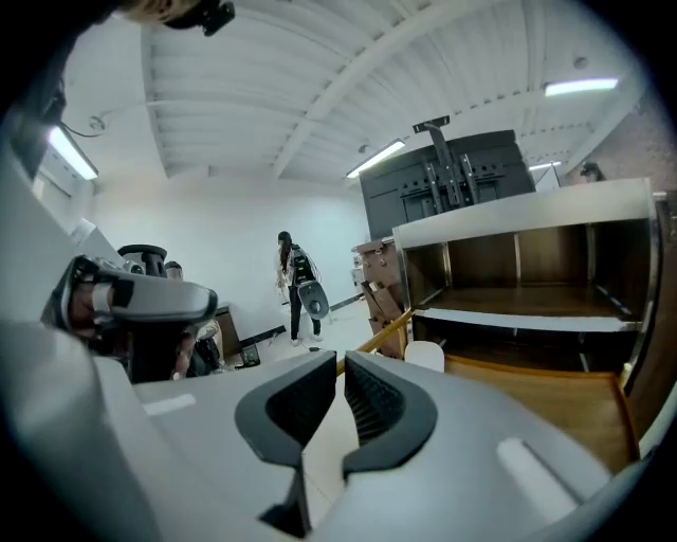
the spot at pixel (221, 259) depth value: 2.01 metres
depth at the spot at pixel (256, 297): 2.30 metres
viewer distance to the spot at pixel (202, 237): 1.85 metres
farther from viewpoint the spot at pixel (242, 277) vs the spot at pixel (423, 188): the spot at pixel (242, 277)
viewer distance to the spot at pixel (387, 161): 1.02 metres
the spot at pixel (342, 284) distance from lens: 3.33 metres
